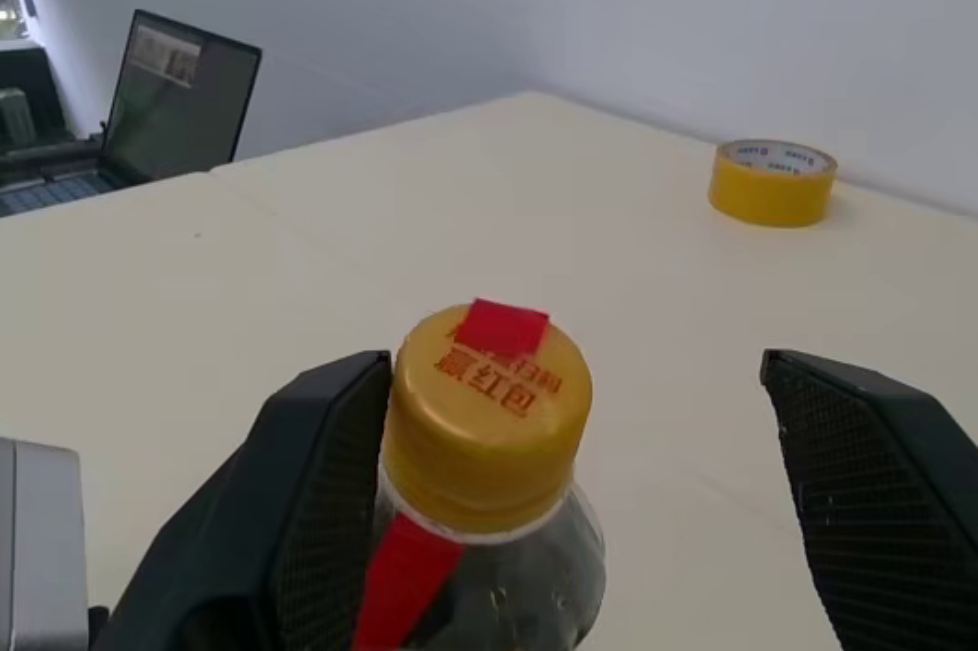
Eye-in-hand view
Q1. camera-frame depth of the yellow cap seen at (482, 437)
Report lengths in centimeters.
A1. Approx. 9.4 centimeters.

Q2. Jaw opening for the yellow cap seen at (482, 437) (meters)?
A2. Approx. 0.026 meters.

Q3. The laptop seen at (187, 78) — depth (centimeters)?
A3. Approx. 88.9 centimeters.

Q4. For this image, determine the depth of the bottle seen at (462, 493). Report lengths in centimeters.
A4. Approx. 9.9 centimeters.

